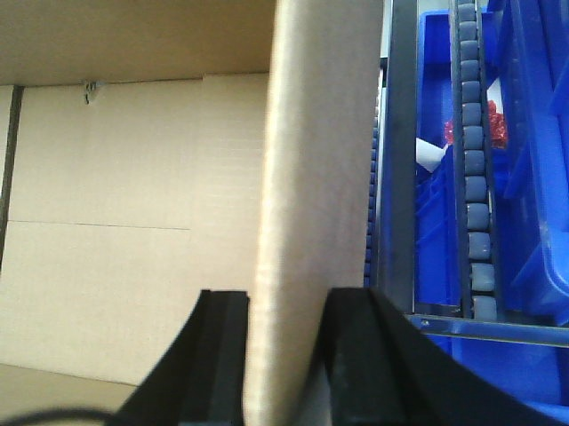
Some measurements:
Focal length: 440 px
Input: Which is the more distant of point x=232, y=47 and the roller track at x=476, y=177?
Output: The roller track at x=476, y=177
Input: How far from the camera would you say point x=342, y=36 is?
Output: 11.7 cm
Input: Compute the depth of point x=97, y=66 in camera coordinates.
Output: 35.2 cm
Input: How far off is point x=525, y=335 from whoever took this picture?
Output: 40.5 cm
